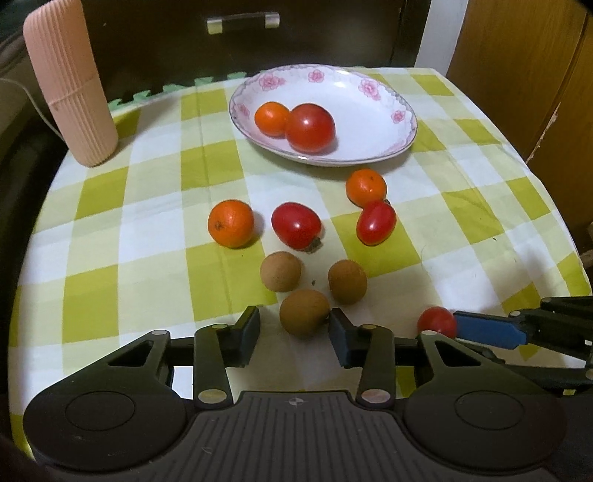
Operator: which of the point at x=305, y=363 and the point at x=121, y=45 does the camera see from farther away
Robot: That's the point at x=121, y=45.
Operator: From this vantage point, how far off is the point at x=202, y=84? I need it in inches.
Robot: 12.3in.
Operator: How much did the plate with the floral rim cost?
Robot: I can't tell the plate's price from a photo.
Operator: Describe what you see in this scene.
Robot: Small red, orange and brown round fruits are spread on a checked cloth, and a white plate with pink flowers on its rim holds two more. A black gripper reaches in from the bottom with its jaws around a brown fruit, and part of another black device with a blue piece is at the right. A pink ribbed cylinder stands at the upper left.
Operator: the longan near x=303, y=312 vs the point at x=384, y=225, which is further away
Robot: The more distant is the point at x=384, y=225.
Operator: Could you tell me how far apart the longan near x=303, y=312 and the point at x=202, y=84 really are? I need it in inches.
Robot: Roughly 13.1in.
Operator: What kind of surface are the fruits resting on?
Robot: Most of them are on a yellow-green and white checked tablecloth.
